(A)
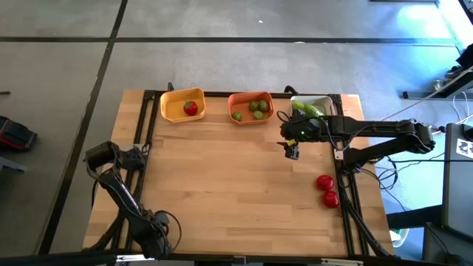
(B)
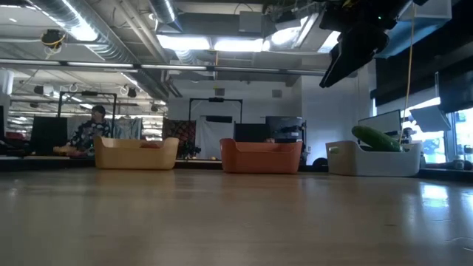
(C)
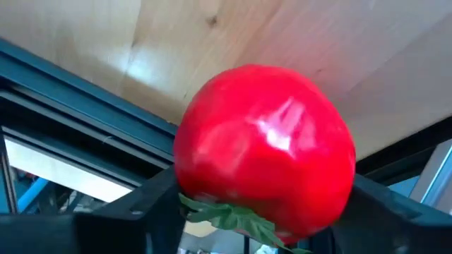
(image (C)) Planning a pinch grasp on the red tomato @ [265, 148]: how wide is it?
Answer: 59 millimetres
